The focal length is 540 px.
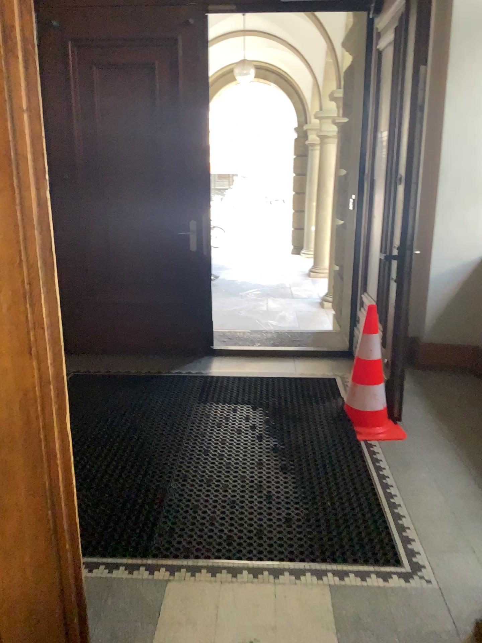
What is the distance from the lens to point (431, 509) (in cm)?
239

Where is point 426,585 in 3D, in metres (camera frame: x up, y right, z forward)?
(-0.99, 0.68, 1.95)

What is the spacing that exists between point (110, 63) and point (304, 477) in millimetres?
3242

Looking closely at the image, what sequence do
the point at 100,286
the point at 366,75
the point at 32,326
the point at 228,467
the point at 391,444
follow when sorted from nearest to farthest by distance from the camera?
the point at 32,326, the point at 228,467, the point at 391,444, the point at 366,75, the point at 100,286

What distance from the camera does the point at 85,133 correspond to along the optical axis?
13.5ft

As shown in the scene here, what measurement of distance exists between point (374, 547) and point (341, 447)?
82 centimetres

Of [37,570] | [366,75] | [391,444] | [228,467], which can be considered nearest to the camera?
[37,570]

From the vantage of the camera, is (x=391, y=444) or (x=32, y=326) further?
(x=391, y=444)

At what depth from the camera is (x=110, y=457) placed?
112 inches

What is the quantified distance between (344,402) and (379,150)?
1694 mm

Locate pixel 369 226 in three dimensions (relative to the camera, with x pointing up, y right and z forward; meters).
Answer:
(0.63, 0.92, 3.81)

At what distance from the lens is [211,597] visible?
6.25ft

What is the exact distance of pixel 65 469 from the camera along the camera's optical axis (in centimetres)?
123

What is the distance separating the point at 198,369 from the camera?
4.15 m

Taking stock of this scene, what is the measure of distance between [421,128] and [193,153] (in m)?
1.84

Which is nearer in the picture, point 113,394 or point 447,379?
point 113,394

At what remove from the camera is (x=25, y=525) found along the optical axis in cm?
124

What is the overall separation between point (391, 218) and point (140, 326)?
2.32 meters

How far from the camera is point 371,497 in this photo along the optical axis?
249 centimetres

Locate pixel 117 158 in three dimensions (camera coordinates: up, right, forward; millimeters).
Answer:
(1212, -947, 4156)

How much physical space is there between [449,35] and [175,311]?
9.22ft

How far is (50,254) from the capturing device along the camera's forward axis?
3.56ft

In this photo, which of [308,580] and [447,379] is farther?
[447,379]
